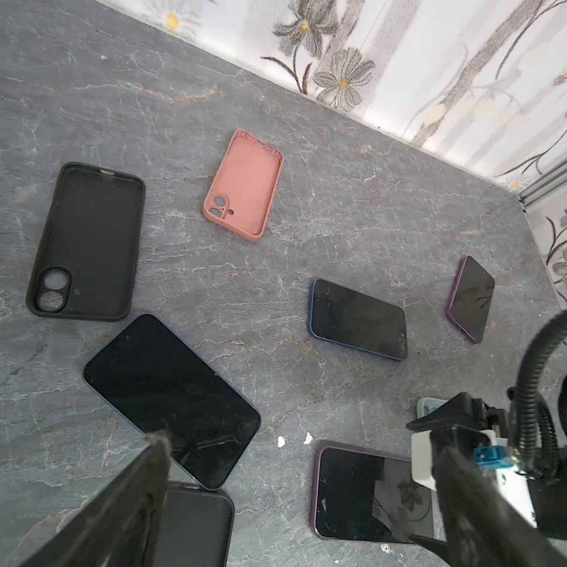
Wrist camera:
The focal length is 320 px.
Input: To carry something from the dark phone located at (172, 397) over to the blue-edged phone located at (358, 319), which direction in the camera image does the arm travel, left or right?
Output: right
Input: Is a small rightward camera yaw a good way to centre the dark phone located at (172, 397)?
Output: no
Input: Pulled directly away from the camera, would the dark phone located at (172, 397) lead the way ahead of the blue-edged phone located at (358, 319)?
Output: no
